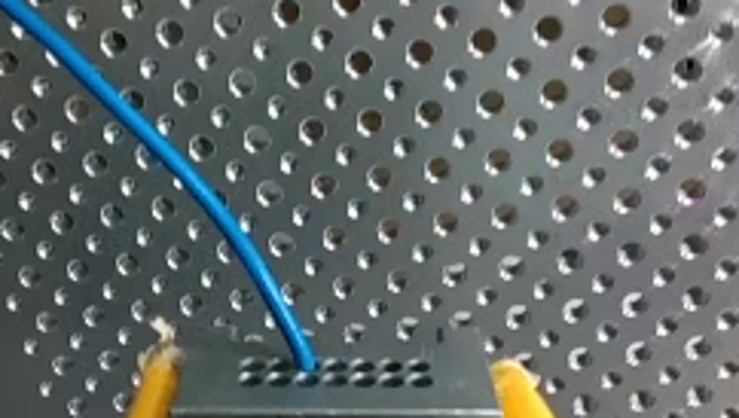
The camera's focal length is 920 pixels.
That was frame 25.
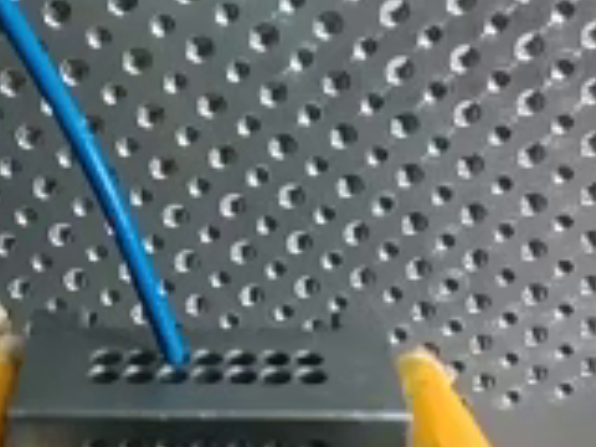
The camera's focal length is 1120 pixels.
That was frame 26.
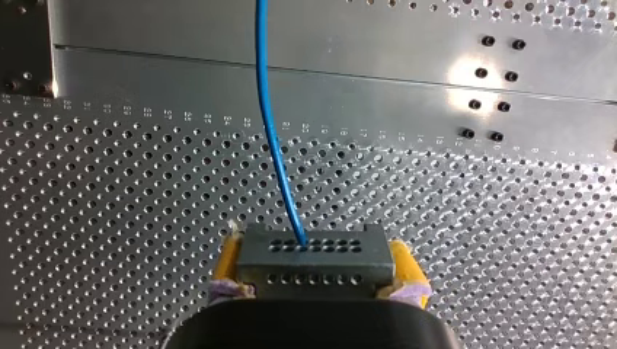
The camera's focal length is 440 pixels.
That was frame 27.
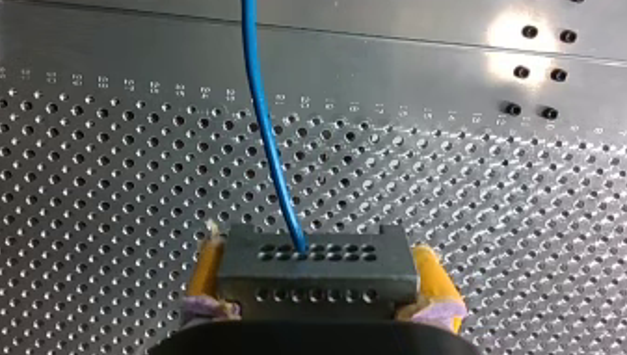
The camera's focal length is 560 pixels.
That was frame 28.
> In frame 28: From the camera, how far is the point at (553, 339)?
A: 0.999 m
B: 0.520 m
B: 0.520 m
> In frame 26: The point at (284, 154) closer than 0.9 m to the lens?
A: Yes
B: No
A: Yes
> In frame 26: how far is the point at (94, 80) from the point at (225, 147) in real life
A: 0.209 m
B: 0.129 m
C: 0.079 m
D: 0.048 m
D: 0.048 m
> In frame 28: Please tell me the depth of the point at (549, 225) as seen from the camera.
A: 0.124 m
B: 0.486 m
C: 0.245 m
B: 0.486 m
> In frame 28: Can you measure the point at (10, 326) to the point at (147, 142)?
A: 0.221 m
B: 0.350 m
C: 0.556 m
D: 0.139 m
A: 0.221 m
